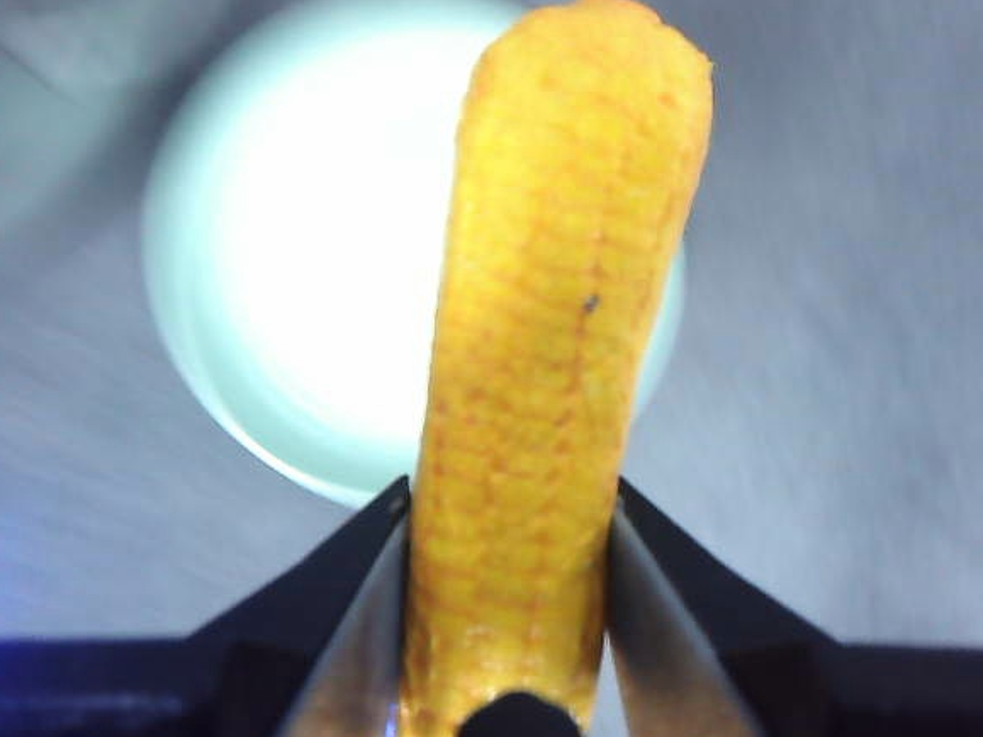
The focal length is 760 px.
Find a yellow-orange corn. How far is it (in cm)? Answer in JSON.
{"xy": [583, 138], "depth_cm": 9.7}
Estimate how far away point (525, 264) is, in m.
0.100
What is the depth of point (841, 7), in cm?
33.5
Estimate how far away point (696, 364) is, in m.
0.340
